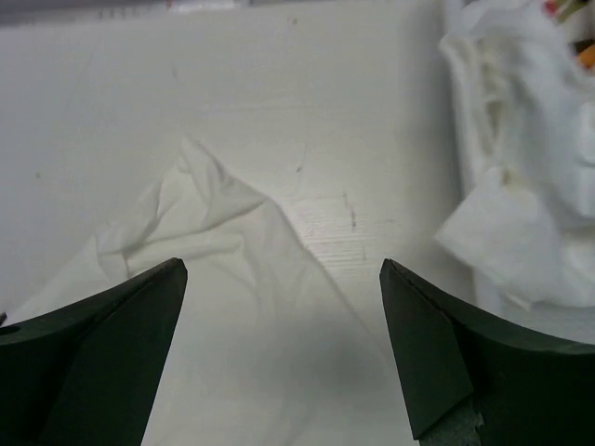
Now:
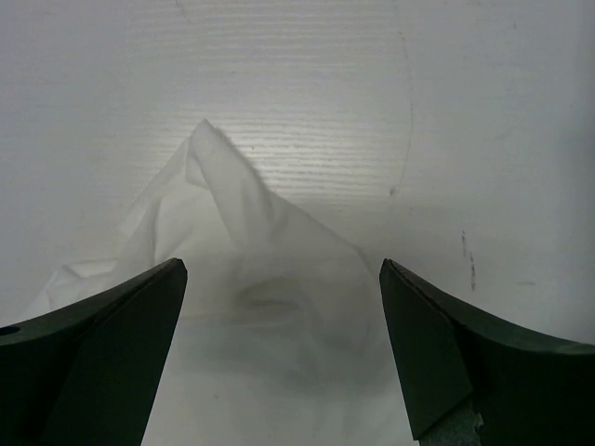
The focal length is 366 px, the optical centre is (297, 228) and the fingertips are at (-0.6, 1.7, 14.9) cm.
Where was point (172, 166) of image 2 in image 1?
[169, 160]
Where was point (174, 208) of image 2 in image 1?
[170, 185]
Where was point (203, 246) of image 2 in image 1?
[186, 207]
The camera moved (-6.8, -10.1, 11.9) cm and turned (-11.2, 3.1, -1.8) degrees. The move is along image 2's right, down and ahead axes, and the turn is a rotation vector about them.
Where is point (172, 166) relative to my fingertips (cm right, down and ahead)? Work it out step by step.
Match in image 1: (169, 160)
Lens distortion: small
Corrected for the turn = (169, 160) rotated by (11.2, -3.1, 1.8) degrees = (141, 75)
Parallax in y = 75 - 166 = -91 px
Pixels from centre = 75 - 228 = -153 px
Depth = (focal length * move down - pixels from centre * move ahead) / parallax = (366 * (-10.1) - (-153) * 11.9) / (-91) = (-3696.6 - (-1820.7)) / (-91) = -1875.9 / (-91) = 20.6 cm
Right of the camera = (x - centre x) * depth / focal length = (172 - 297) * 20.6 / 366 = -7.0 cm
Down from the camera = (y - centre y) * depth / focal length = (166 - 228) * 20.6 / 366 = -3.5 cm
Offset = (right, down, depth) - fingertips = (-7.0, -3.5, 20.6) - (-0.6, 1.7, 14.9) = (-6.4, -5.2, 5.7) cm
Between the fingers? no
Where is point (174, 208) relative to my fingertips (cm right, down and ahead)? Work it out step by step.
Match in image 1: (170, 185)
Lens distortion: small
Corrected for the turn = (170, 185) rotated by (11.2, -3.1, 1.8) degrees = (144, 103)
Parallax in y = 103 - 208 = -105 px
Pixels from centre = 103 - 228 = -125 px
Depth = (focal length * move down - pixels from centre * move ahead) / parallax = (366 * (-10.1) - (-125) * 11.9) / (-105) = (-3696.6 - (-1487.5)) / (-105) = -2209.1 / (-105) = 21.0 cm
Right of the camera = (x - centre x) * depth / focal length = (174 - 297) * 21.0 / 366 = -7.1 cm
Down from the camera = (y - centre y) * depth / focal length = (208 - 228) * 21.0 / 366 = -1.1 cm
Offset = (right, down, depth) - fingertips = (-7.1, -1.1, 21.0) - (-0.6, 1.7, 14.9) = (-6.5, -2.8, 6.1) cm
Between the fingers? no
